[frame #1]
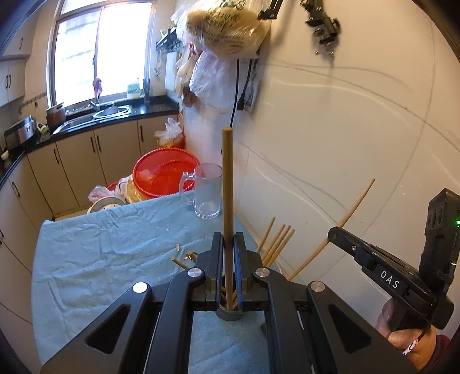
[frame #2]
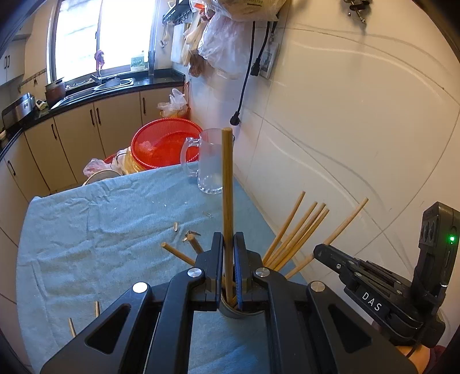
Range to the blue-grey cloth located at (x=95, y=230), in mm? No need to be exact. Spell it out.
three hundred fifteen millimetres

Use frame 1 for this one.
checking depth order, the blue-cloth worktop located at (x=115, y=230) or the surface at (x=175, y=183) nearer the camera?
the blue-cloth worktop located at (x=115, y=230)

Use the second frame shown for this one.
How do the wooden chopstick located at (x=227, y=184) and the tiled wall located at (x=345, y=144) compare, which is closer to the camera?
the wooden chopstick

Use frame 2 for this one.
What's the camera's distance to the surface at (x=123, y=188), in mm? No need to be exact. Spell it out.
four hundred sixteen millimetres

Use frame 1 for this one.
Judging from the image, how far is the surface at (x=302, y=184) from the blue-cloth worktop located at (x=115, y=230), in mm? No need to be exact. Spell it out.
five hundred forty-three millimetres

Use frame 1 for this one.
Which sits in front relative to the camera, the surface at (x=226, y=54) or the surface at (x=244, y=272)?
the surface at (x=244, y=272)

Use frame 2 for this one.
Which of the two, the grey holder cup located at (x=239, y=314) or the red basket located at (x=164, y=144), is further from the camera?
the red basket

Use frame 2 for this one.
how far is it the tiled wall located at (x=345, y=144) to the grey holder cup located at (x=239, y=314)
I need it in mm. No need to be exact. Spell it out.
three hundred sixty millimetres

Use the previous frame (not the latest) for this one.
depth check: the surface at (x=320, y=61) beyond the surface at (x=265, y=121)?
no

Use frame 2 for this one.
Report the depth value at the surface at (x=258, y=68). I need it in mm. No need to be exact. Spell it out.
four hundred twenty-eight millimetres

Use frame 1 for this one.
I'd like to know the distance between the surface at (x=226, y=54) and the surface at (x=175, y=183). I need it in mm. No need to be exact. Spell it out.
six hundred sixty-five millimetres

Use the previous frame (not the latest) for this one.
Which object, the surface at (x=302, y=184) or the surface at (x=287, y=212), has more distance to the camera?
the surface at (x=287, y=212)

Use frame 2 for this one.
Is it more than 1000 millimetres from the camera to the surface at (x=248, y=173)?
no

